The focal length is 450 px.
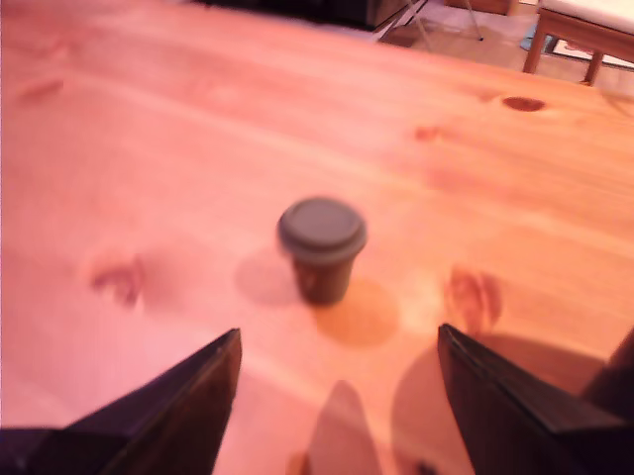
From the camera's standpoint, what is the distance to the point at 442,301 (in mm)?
199

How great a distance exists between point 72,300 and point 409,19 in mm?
2680

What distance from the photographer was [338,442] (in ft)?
0.511

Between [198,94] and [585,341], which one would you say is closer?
[585,341]

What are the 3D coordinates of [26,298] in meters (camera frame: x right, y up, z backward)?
(-0.132, -0.026, -0.202)

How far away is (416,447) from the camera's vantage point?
0.506ft

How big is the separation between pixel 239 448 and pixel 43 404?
0.077 metres

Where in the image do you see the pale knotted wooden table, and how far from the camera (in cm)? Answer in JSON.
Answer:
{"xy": [149, 149], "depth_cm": 28.7}

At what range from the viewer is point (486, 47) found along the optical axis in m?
2.226

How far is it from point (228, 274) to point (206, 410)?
0.114 meters

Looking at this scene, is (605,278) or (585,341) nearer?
(585,341)

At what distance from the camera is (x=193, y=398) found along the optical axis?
0.094 meters

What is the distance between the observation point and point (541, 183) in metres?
0.258

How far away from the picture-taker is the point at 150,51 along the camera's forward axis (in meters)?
0.397

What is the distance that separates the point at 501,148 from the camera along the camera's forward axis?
28.4cm

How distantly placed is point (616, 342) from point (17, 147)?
1.145ft

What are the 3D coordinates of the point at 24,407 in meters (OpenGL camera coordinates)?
(-0.110, -0.062, -0.166)

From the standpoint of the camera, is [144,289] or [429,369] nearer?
[429,369]
